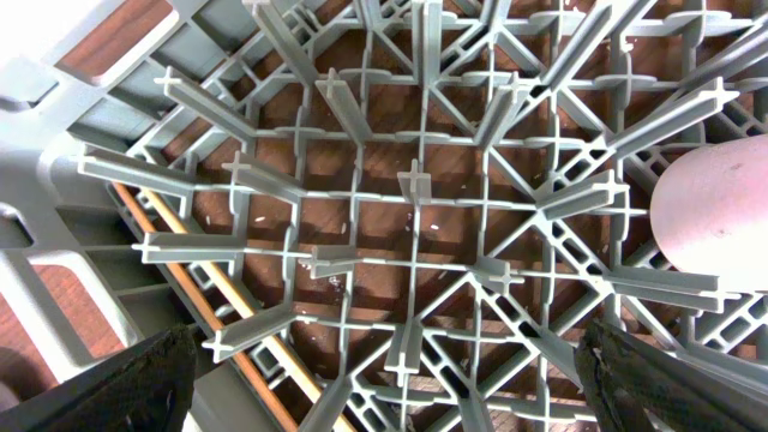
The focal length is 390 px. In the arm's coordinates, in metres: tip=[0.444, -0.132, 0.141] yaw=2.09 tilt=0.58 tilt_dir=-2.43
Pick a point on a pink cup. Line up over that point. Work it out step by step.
Pink cup: at (714, 204)
Where the gripper would land: (410, 306)
Offset right in the picture: about 0.135 m
Offset up in the picture: about 0.049 m
Picture right, in the arm's axes = (cos(yaw), sin(yaw)) = (cos(2.09), sin(2.09)) = (-0.496, 0.868)
Picture up, in the arm's axes = (-sin(yaw), cos(yaw)) = (-0.868, -0.496)
Move = offset right * picture right + offset up * picture up = 0.135 * (-0.496, 0.868) + 0.049 * (-0.868, -0.496) = (-0.109, 0.093) m
New position = tip + move = (0.444, -0.132) + (-0.109, 0.093) = (0.335, -0.039) m
Length of the move = sqrt((-0.109)^2 + 0.093^2) = 0.143 m
Already lined up (within 0.02 m)? 0.143 >= 0.02, so no
